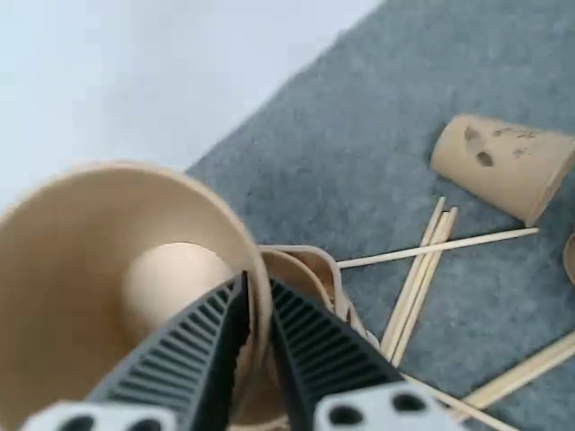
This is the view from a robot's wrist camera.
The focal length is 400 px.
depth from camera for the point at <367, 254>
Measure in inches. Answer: That's 14.2 inches.
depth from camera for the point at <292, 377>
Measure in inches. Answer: That's 3.5 inches.
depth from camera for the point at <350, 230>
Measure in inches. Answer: That's 14.7 inches.
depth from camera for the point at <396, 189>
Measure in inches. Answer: That's 15.0 inches.
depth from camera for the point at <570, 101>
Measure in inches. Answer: That's 14.8 inches.
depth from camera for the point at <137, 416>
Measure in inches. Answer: That's 2.8 inches.
